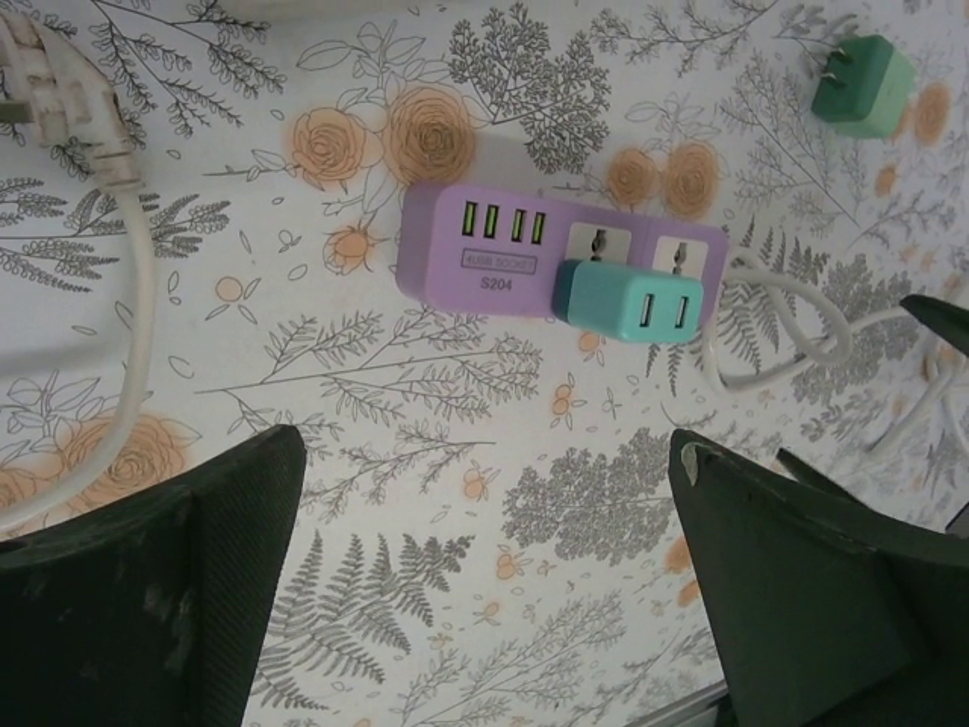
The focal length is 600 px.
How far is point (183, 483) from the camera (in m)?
0.10
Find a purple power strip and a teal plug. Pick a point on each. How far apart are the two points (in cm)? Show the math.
Purple power strip: pixel (482, 250), depth ≈ 22.9 cm
Teal plug: pixel (627, 303), depth ≈ 21.3 cm
Gap across the image ≈ 5.7 cm
Depth gap = 22.9 − 21.3 = 1.6 cm
Straight-line distance = √(gap across the image² + depth gap²) = √(5.7² + 1.6²) = 5.9 cm
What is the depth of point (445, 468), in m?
0.29
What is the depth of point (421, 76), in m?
0.23
